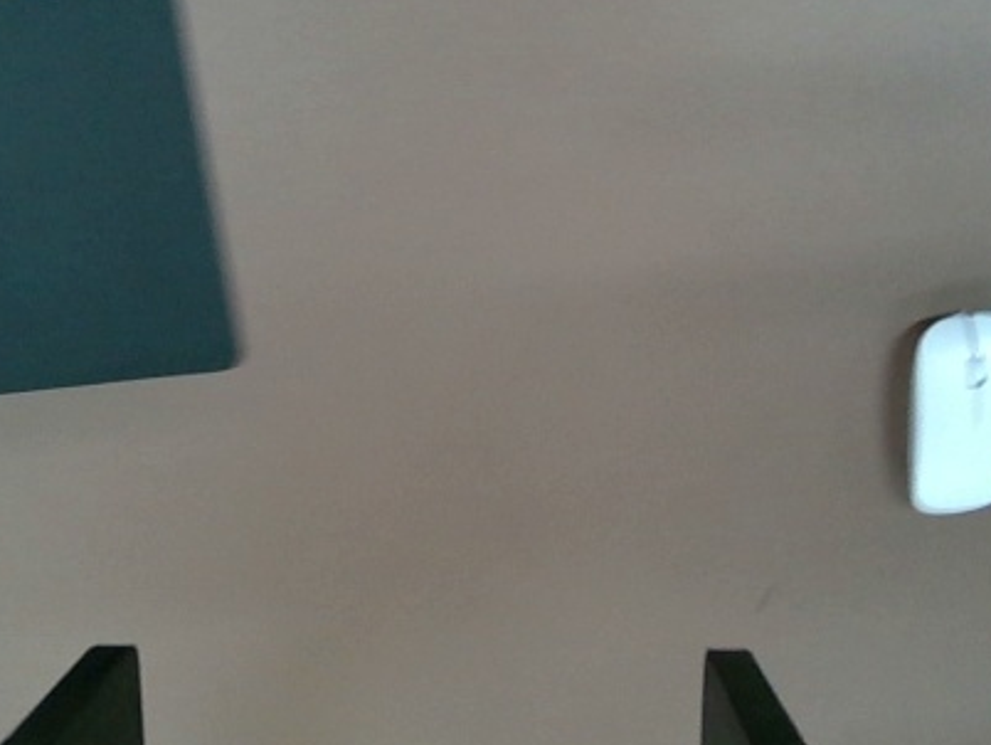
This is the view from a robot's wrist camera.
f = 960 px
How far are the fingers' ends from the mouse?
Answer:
41.7 cm.
